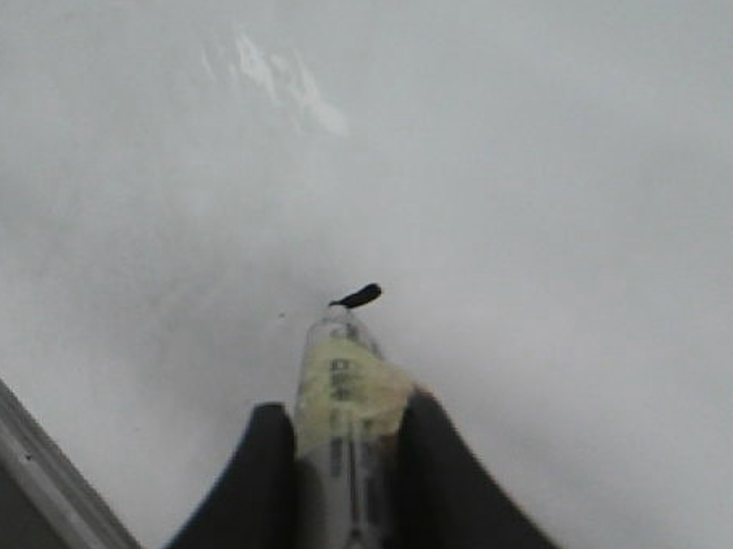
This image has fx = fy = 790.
Operator: Determine the distance from the surface at column 609, row 73 to the surface at column 123, row 388. Tell me briefly.
Robot: Close to 155 mm.
Operator: Determine the distance from the surface at column 234, row 336 to the surface at column 714, row 121. Tell me briefly.
Robot: Close to 125 mm.
Operator: Determine the distance from the surface at column 15, row 414 to the surface at column 627, row 54. Tell me briefly.
Robot: Close to 206 mm.
